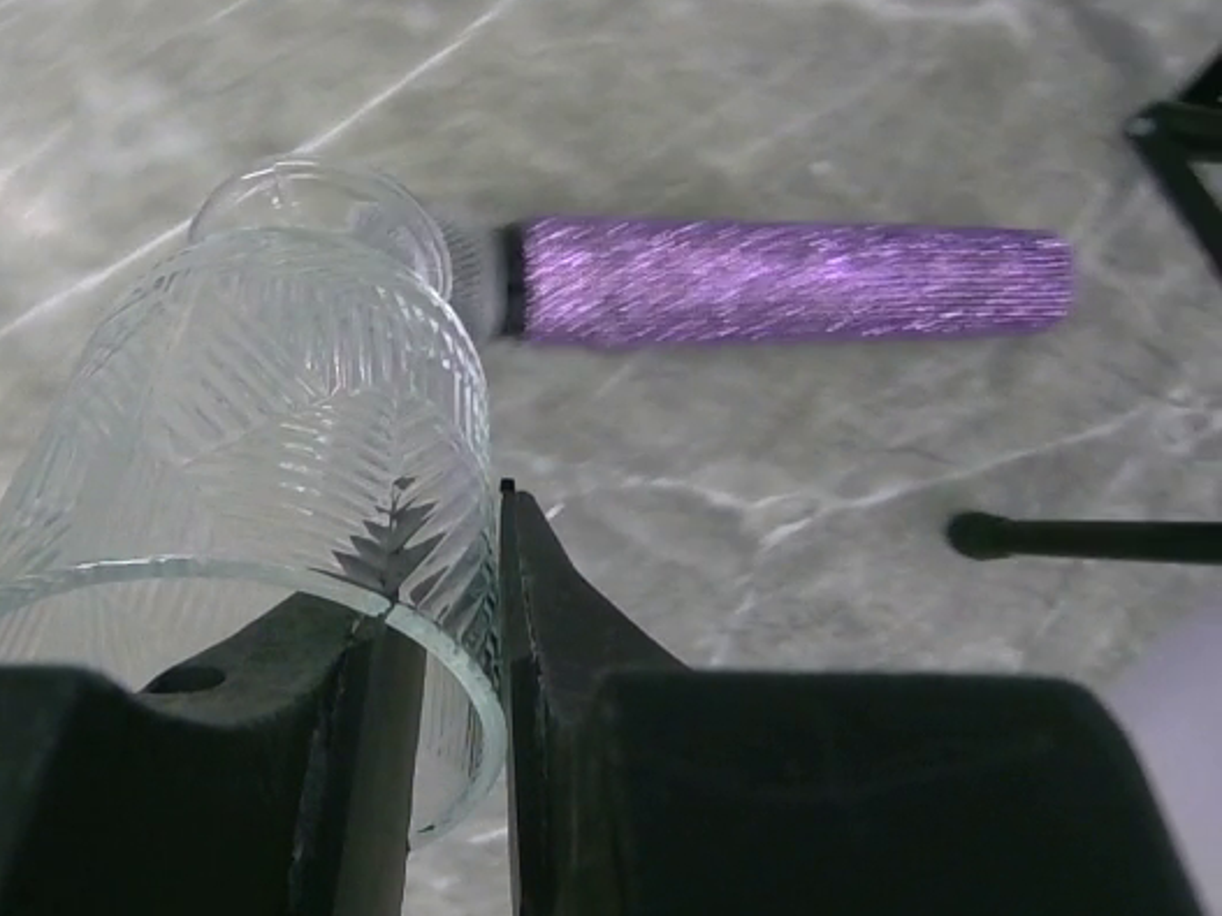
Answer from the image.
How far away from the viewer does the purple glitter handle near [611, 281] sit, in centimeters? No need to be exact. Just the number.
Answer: 27
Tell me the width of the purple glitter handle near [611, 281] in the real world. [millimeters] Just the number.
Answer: 36
